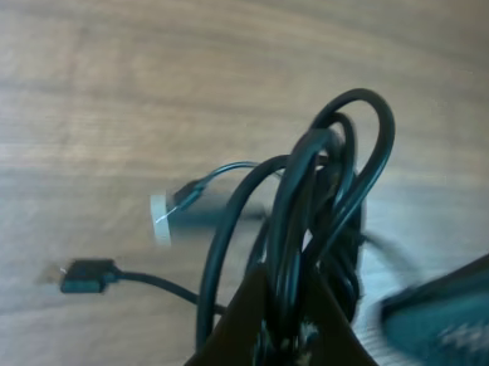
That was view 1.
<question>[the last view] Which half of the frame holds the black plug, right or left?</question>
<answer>left</answer>
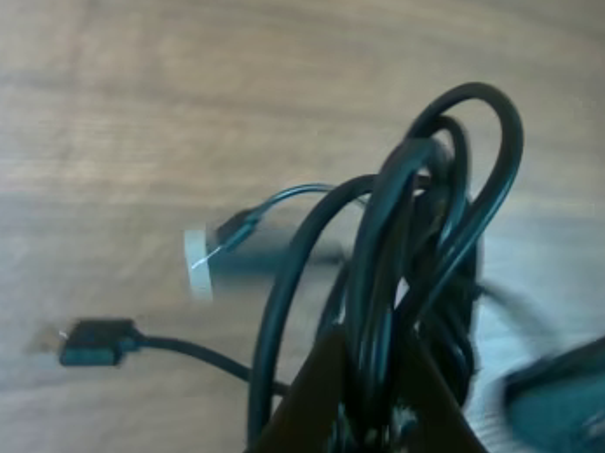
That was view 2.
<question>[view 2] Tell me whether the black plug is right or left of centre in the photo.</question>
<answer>left</answer>
